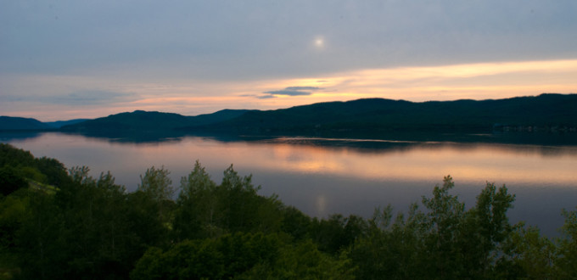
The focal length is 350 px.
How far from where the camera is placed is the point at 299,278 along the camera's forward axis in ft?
59.7

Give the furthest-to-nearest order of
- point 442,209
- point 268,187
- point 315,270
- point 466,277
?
point 268,187
point 442,209
point 466,277
point 315,270

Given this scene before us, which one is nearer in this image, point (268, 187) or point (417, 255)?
point (417, 255)

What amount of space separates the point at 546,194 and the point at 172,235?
67654 millimetres

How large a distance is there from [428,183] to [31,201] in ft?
240

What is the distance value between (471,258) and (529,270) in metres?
3.51

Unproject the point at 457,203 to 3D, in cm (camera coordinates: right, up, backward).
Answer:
(1449, -541, -2994)

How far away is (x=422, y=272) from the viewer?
24719 mm

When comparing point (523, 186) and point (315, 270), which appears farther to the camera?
point (523, 186)

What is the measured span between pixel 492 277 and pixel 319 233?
19.7 m

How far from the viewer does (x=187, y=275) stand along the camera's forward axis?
1906 centimetres

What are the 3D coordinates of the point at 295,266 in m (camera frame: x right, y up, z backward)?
(0.40, -7.08, -19.53)

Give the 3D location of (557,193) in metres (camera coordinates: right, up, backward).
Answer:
(50.68, -9.98, -65.81)

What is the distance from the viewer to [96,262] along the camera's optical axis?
2258 centimetres

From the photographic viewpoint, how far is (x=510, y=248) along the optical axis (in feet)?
83.0

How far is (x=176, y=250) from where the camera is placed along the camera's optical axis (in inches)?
802

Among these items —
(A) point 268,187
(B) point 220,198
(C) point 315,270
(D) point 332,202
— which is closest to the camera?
(C) point 315,270

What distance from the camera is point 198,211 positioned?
104ft

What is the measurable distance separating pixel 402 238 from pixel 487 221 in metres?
6.62

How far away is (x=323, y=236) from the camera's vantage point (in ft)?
131

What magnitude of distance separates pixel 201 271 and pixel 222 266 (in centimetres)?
116

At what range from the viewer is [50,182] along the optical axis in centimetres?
7025

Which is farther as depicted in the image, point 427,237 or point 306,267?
point 427,237
